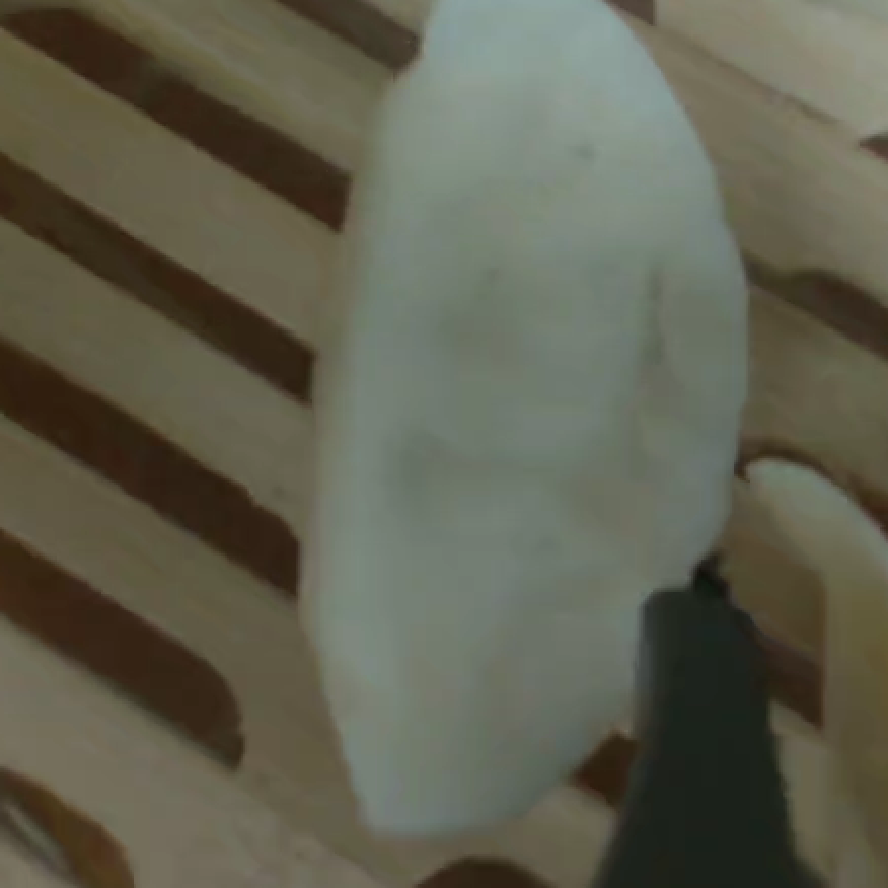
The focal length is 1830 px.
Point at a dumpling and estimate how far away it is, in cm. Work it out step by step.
Location: (532, 359)
Edge pixels: (317, 376), (734, 429)
Apparent size = sqrt((734 - 317)^2 + (429 - 376)^2) = 420 px
Actual size: about 3.2 cm
Distance from the camera = focal length * actual size / apparent size = 1830 * 3.2 / 420 = 13.9 cm
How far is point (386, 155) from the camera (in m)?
0.132
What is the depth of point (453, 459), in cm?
13.3
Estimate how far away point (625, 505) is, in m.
0.135
